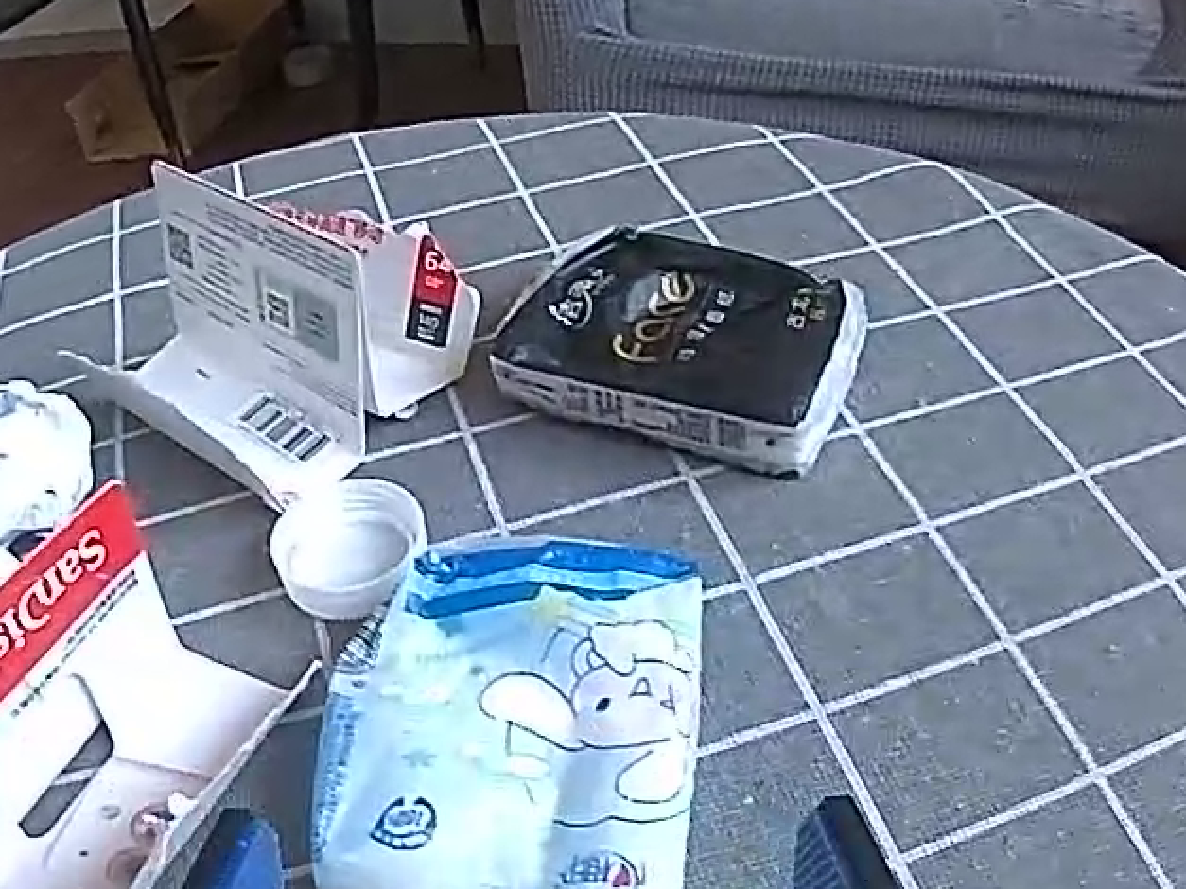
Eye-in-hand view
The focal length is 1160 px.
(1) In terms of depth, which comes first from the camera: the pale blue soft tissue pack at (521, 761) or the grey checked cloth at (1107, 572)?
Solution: the pale blue soft tissue pack
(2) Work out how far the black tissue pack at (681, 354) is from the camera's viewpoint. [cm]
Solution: 24.4 cm
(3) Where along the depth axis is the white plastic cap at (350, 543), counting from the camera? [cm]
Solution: 23.7 cm
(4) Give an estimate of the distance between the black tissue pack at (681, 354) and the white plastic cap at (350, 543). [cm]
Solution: 8.0 cm
